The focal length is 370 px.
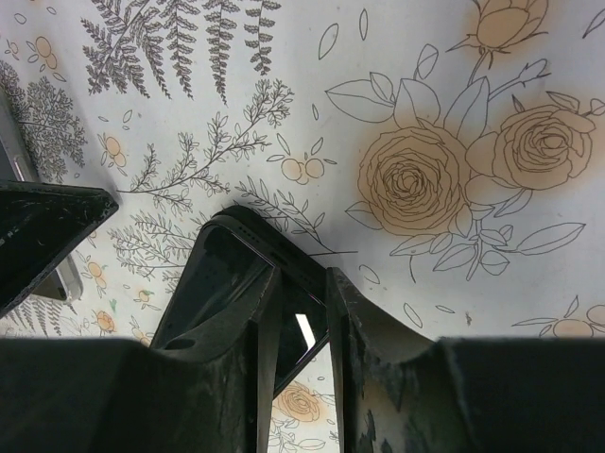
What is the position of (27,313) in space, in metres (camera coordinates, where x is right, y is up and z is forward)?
(-0.239, -0.071, 0.314)

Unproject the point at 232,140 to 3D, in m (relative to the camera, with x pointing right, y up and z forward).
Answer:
(-0.032, 0.039, 0.160)

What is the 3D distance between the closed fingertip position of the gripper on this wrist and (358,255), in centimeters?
2.6

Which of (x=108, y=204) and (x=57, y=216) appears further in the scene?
(x=108, y=204)

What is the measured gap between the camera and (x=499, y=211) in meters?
0.126

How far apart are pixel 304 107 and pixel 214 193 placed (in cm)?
6.3

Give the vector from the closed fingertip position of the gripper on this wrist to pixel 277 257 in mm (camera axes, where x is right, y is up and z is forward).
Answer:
(-11, 8, 9)

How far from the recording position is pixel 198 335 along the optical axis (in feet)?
0.266

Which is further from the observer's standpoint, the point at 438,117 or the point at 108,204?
the point at 108,204

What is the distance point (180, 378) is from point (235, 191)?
5.17 inches

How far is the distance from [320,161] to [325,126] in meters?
0.014

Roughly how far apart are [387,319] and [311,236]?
0.075 metres

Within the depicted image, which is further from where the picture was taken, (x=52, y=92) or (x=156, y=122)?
(x=52, y=92)

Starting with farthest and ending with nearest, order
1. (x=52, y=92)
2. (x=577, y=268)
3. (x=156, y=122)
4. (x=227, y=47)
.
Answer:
1. (x=52, y=92)
2. (x=156, y=122)
3. (x=227, y=47)
4. (x=577, y=268)

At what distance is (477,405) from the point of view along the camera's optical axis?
1.19 inches

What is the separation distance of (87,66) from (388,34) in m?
0.148

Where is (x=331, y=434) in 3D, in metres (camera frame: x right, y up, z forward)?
(0.014, -0.114, 0.205)

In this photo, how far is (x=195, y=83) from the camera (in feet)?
0.516

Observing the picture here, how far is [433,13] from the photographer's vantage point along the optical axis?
11.2 centimetres

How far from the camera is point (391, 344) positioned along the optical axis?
7.4cm

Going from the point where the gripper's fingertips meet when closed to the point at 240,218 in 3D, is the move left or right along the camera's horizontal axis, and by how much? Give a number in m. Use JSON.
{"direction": "left", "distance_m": 0.027}

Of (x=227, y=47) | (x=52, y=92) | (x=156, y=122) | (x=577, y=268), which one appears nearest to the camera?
(x=577, y=268)

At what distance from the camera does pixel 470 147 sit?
0.122 metres

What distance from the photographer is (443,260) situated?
14.1cm

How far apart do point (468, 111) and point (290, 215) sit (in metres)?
0.080

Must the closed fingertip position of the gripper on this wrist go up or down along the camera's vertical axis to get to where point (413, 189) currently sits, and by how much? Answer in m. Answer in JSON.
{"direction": "up", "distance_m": 0.034}

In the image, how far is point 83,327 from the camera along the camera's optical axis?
28.0 centimetres
